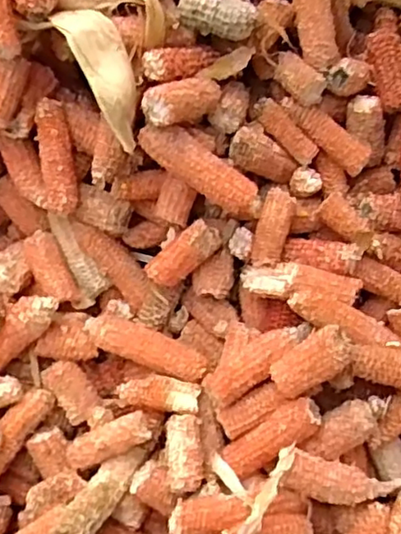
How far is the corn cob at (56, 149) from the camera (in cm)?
52.0
